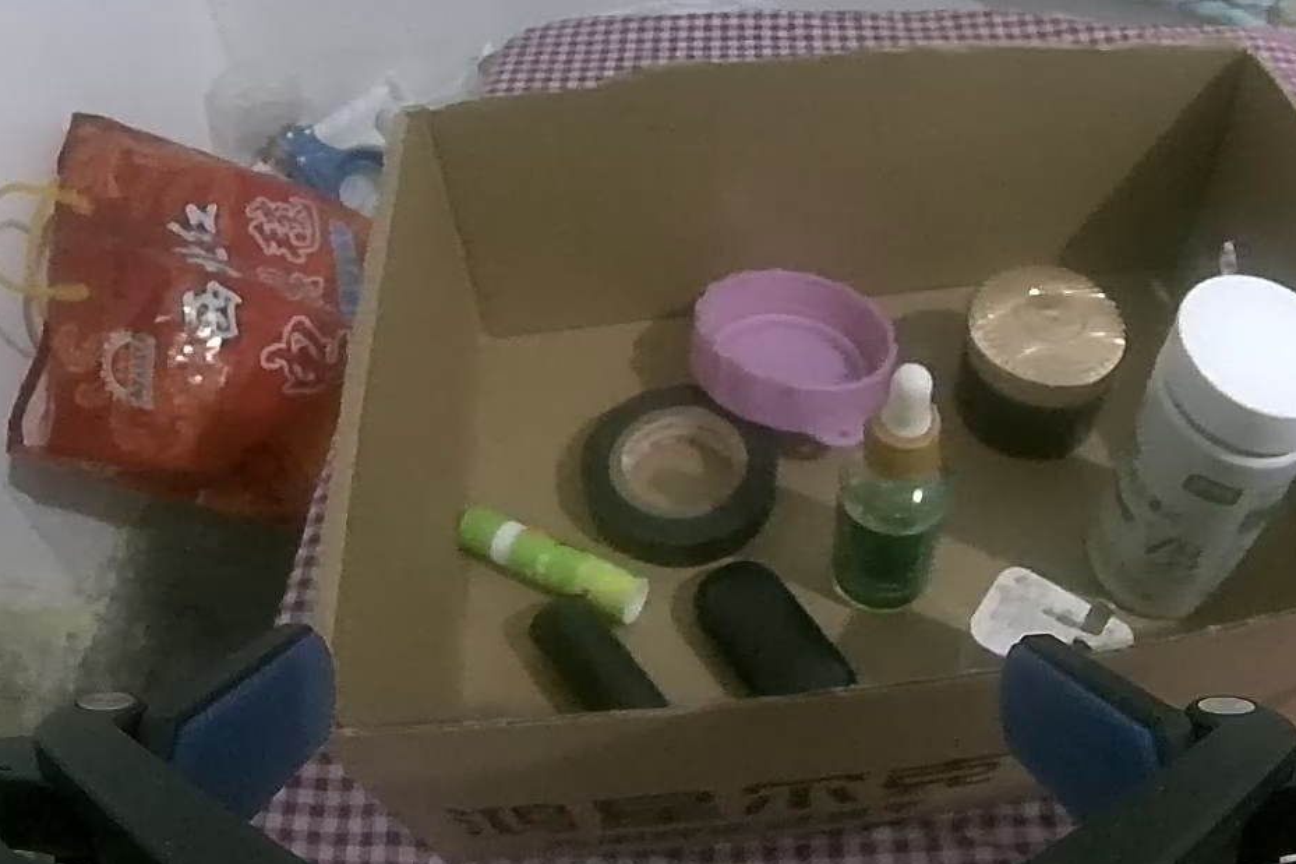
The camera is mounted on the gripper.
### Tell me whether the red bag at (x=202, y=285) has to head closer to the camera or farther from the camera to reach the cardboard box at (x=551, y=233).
Closer

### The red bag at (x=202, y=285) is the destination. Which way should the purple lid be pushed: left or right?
Left

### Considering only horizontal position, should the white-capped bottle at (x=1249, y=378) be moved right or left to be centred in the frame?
Left

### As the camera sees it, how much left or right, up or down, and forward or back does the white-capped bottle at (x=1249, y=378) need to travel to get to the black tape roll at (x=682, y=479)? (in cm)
Left 14.2 centimeters; down 3.4 centimeters; forward 13.2 centimeters

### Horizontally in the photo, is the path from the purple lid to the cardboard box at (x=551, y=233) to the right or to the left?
Left

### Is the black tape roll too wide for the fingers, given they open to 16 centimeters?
No

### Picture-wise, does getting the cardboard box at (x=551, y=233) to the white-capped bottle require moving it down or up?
Down

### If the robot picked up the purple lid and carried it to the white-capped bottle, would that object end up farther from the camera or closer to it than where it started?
Closer

